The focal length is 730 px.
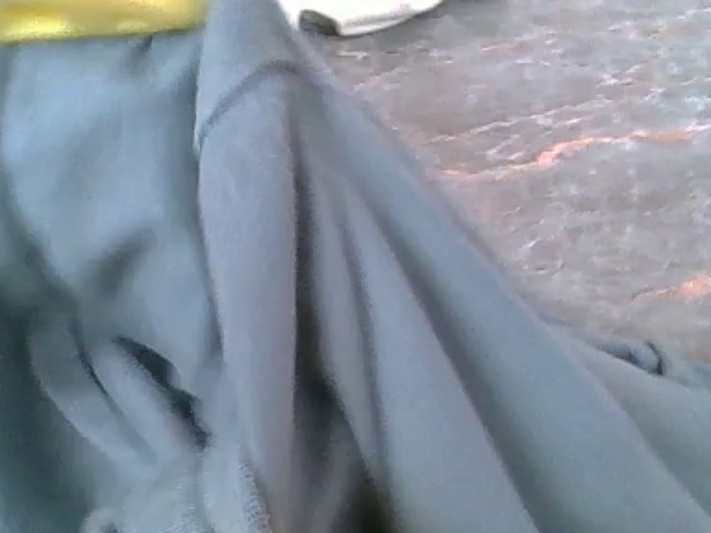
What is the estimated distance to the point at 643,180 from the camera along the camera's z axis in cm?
41.4

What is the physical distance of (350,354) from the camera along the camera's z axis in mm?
109

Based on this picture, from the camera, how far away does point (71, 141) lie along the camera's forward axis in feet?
0.380

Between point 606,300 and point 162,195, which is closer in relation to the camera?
point 162,195

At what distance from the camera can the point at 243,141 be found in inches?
4.12

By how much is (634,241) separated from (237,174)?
1.090 ft

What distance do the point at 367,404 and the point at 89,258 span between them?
2.14 inches

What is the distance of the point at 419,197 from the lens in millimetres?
137

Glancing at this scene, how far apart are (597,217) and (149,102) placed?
33.2 centimetres

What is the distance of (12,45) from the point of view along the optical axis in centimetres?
11.3

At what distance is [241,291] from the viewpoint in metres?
0.096

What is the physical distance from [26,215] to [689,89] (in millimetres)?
418

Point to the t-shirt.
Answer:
(456,435)

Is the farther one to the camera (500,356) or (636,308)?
(636,308)

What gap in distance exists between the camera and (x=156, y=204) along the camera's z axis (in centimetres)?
11.8

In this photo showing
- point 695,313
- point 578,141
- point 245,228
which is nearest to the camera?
point 245,228

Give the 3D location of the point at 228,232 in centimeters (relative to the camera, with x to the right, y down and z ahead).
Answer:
(-1.8, -0.5, 10.0)

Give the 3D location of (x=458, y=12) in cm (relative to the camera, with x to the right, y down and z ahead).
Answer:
(7.0, -17.7, 52.8)
